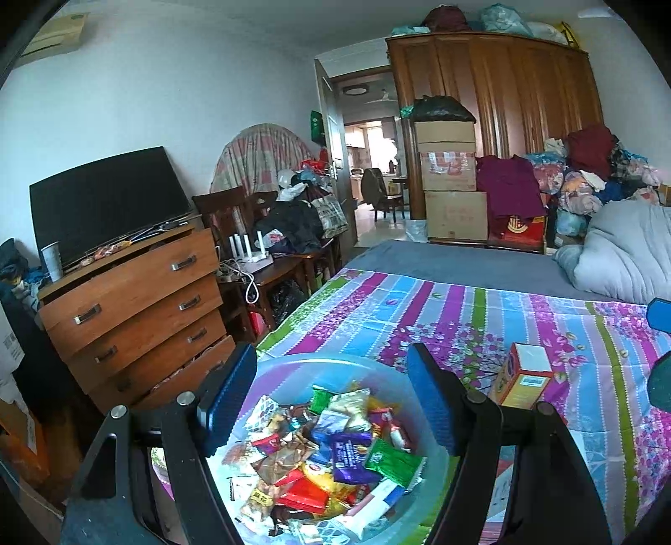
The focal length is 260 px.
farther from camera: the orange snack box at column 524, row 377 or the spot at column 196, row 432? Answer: The farther one is the orange snack box at column 524, row 377.
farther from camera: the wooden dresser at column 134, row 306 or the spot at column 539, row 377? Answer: The farther one is the wooden dresser at column 134, row 306.
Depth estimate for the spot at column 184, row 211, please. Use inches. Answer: Its depth is about 44.6 in.
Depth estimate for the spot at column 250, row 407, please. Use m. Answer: Roughly 0.450 m.
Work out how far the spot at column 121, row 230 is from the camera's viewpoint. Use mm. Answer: It's roughly 834 mm from the lens.
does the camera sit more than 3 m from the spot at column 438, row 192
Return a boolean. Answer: false
